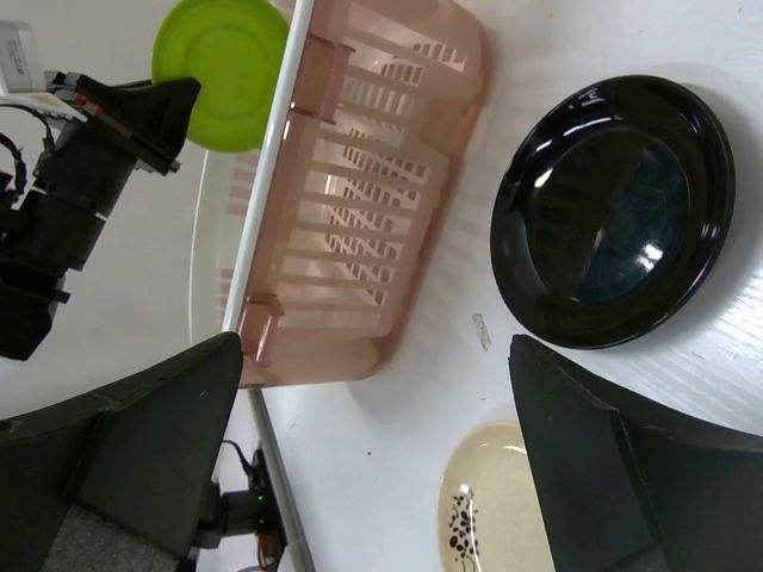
Along the gripper's forward direction, how far do the fingertips have left to the green plate at pixel x=227, y=44?
A. 77.4 cm B. 8.7 cm C. 18.0 cm D. 37.4 cm
D
Under 10 cm from my fingertips to the cream plate at pixel x=491, y=529?
A. No B. Yes
A
Compute the lateral displacement of the green plate at pixel x=227, y=44 from the center of the fingertips.
A. 15.3 cm to the right B. 15.3 cm to the left
B
Along the direction of approach, how far does the black plate at pixel x=615, y=201 lie ahead of the tips?
A. 11.7 cm B. 5.4 cm C. 17.3 cm D. 7.9 cm
A
How far is the black plate at pixel x=615, y=201 displaced sideways from the gripper fingers?
A. 12.7 cm to the right B. 12.7 cm to the left
A
